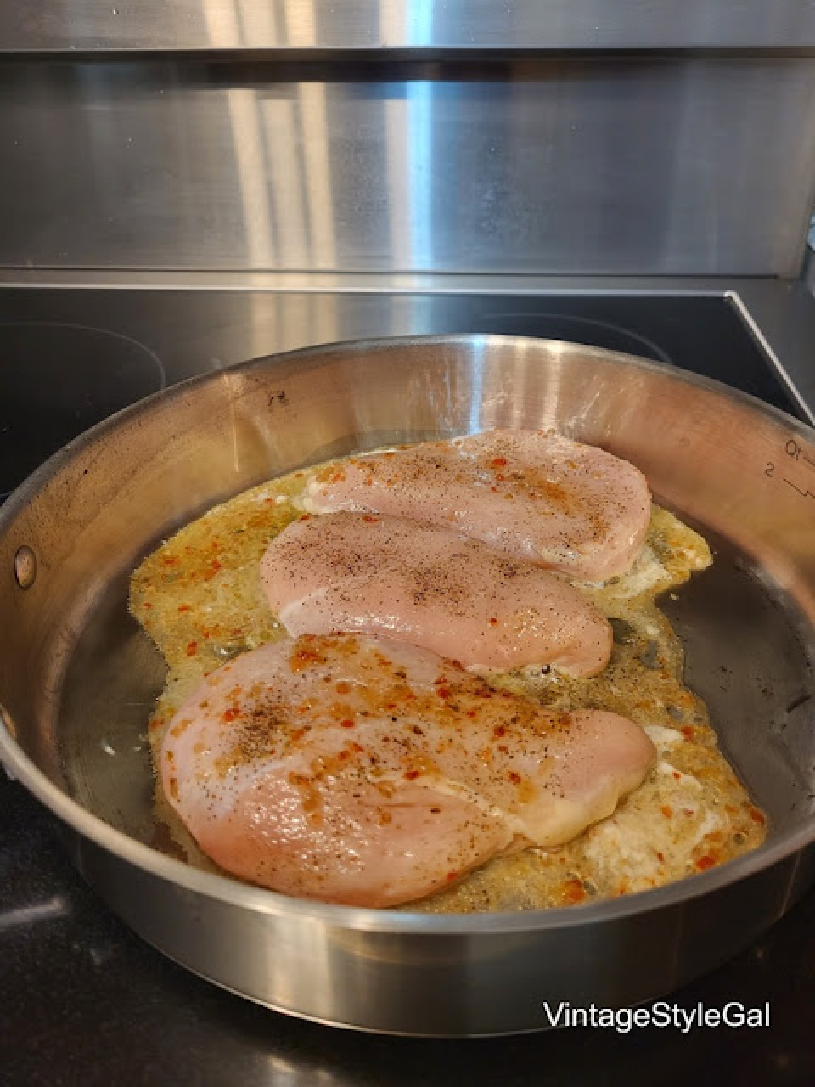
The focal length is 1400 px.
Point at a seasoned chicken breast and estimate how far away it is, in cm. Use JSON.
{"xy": [381, 768], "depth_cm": 48.7}
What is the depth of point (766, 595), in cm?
60.8
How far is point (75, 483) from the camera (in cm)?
59.9
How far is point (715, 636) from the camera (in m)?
0.586
